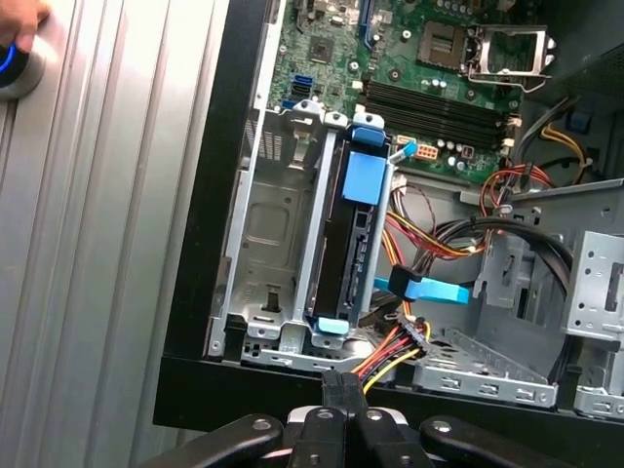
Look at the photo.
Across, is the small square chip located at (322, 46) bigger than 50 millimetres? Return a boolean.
false
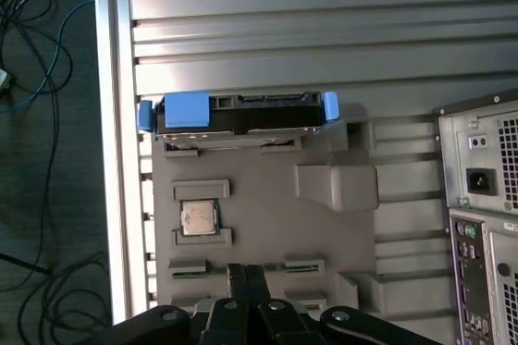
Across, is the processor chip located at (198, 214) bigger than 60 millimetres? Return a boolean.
false
